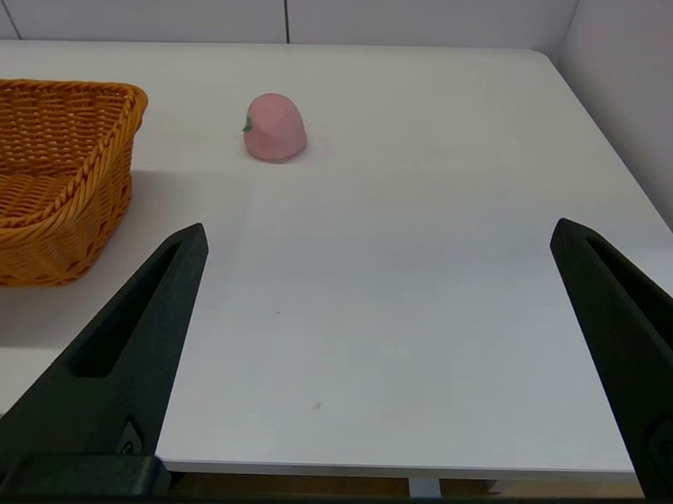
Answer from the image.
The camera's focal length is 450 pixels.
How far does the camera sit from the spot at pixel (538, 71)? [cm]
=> Roughly 60.7 cm from the viewpoint.
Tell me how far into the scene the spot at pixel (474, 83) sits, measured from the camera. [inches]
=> Roughly 22.9 in from the viewpoint.
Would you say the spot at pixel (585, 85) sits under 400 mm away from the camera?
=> no
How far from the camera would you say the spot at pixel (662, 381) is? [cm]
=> It's about 7.9 cm away.
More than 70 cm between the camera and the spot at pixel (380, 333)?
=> no
